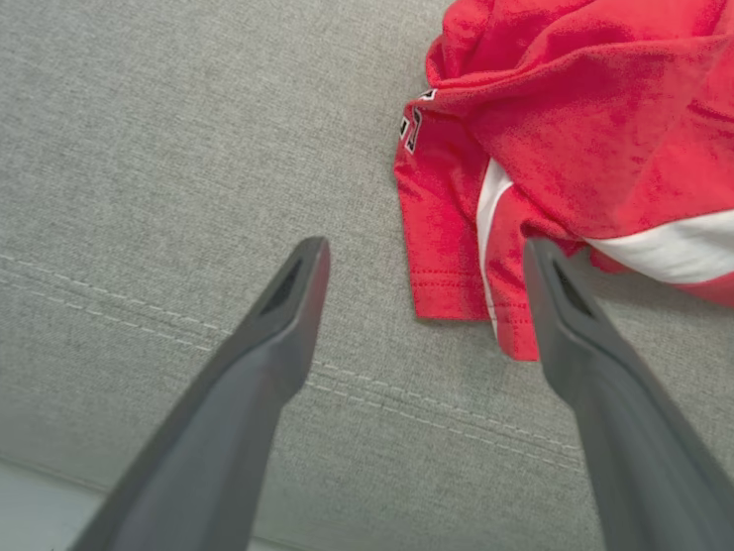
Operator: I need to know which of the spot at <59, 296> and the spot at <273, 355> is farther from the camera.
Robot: The spot at <59, 296>
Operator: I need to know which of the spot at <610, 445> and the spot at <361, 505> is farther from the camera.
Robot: The spot at <361, 505>
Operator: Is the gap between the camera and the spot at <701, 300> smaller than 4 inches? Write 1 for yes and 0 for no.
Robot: 0
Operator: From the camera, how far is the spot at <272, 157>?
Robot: 7.2 inches
